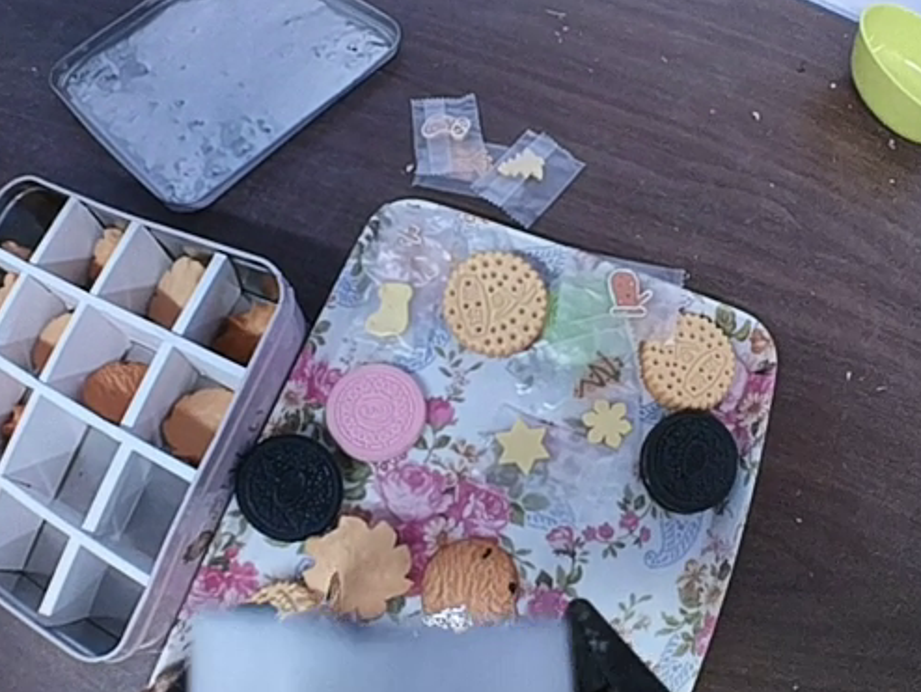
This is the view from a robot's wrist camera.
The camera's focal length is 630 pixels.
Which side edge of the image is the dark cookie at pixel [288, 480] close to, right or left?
Left

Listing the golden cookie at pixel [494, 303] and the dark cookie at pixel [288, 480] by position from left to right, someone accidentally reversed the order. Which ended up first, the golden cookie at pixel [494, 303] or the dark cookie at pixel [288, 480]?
The golden cookie

